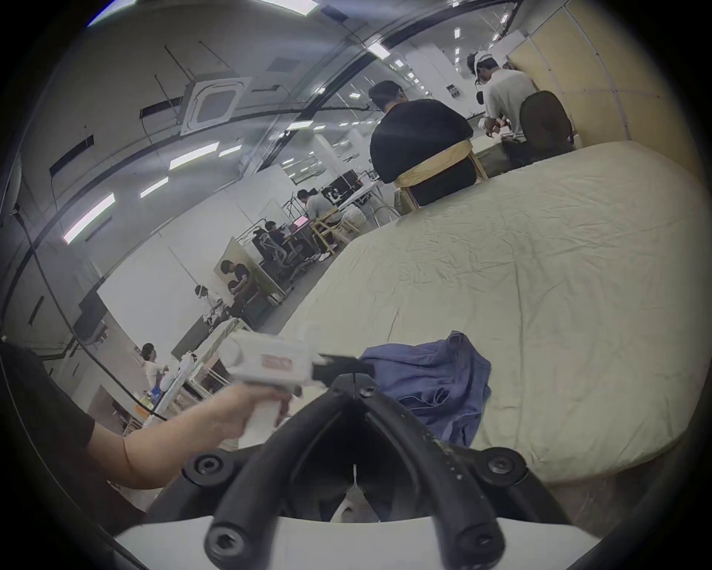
From the camera's viewpoint, the closer of the point at (340, 198) and the point at (503, 222) is the point at (503, 222).
Along the camera's viewing axis, the point at (531, 308) is 30.1 cm out.
From the look of it, the point at (516, 342) is 28.3 cm from the camera.
The z-distance from the camera to the point at (529, 337) is 26.9 cm.
Looking through the camera, the point at (495, 326) is about 33.5 cm away.
